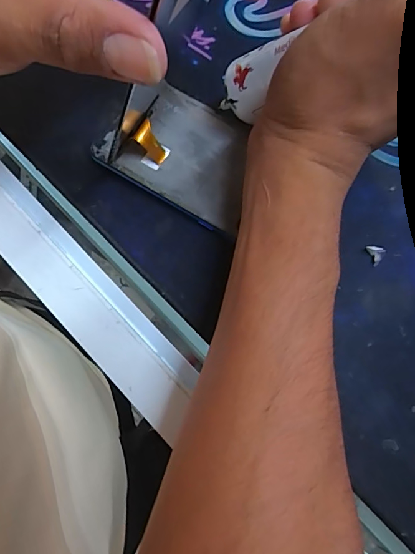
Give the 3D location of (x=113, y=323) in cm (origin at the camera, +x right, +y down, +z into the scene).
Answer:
(-5.6, 2.8, 23.0)

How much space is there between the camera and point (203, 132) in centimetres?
25.3

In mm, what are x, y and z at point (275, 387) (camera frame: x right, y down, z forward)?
(26, 43, 150)

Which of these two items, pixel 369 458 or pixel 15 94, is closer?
pixel 369 458

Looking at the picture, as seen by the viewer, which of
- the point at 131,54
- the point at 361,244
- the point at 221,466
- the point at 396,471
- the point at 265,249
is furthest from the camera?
the point at 361,244

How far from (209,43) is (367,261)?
0.618 ft

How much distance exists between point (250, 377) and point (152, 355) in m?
0.09

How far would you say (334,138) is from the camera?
6.24 inches

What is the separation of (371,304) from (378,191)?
7.5cm

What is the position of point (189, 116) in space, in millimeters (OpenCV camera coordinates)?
(-12, -106, 256)

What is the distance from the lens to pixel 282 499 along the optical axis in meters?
0.14

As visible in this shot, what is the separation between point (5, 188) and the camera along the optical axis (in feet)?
0.82

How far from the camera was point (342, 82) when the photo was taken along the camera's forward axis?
0.14m

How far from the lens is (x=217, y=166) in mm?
246

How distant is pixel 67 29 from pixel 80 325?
155 mm

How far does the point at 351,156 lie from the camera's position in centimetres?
16.5

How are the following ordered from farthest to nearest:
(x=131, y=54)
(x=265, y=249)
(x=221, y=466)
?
1. (x=265, y=249)
2. (x=221, y=466)
3. (x=131, y=54)

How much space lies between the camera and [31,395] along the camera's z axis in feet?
0.80

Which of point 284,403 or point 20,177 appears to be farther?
point 20,177

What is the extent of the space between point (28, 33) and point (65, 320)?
5.90 inches

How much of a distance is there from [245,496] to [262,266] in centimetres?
8.8

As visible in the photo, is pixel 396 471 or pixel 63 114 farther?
pixel 63 114

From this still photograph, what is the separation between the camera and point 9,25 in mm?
125
